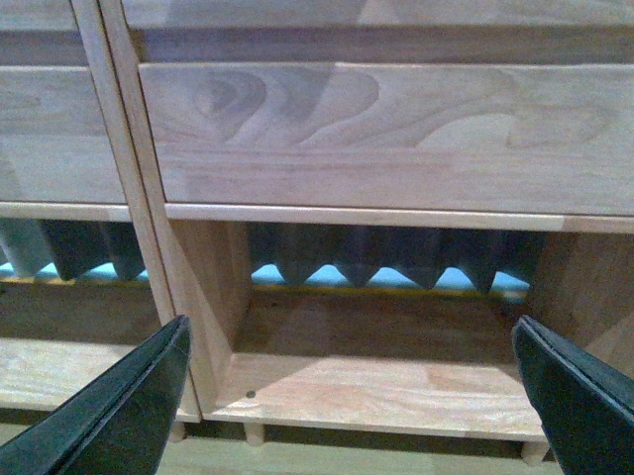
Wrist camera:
[request] What's the camera's distance to point column 73, row 425?
A. 2.5 inches B. 3.6 inches
[reply] A
[request] Which is farther from the spot the photo was taken from, point column 399, row 190 or point column 213, row 17?
A. point column 213, row 17 B. point column 399, row 190
[reply] B
[request] What's the camera depth reading for point column 552, row 382?
A. 0.9 inches B. 1.8 inches C. 3.4 inches
[reply] C
[request] Find the distance between point column 257, row 19 and the camera.
A. 16.8 inches B. 12.0 inches
[reply] B
[request] which is nearer, point column 615, row 415 or point column 583, row 28
A. point column 583, row 28 B. point column 615, row 415
[reply] B
[request] I'd like to know the distance between point column 213, row 17 and point column 257, row 19.
A. 5.6 inches B. 0.7 inches C. 2.8 inches D. 1.4 inches
[reply] D
